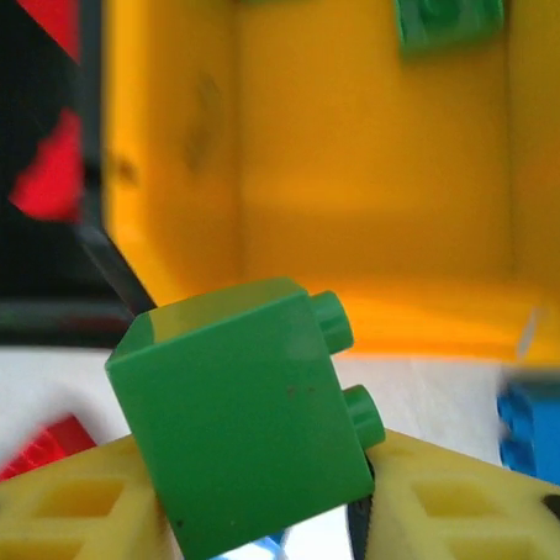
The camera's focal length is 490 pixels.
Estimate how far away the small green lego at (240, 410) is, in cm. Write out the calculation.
Real size: about 2.8 cm
Opposite edges: (141, 449), (335, 374)
Size in the image = sqrt((335 - 141)^2 + (449 - 374)^2) = 208 px
Depth = focal length * real size / size in the image = 490 * 2.8 / 208 = 6.6 cm
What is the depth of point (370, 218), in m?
0.179
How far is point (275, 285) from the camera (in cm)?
7.5
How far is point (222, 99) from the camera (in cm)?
17.3
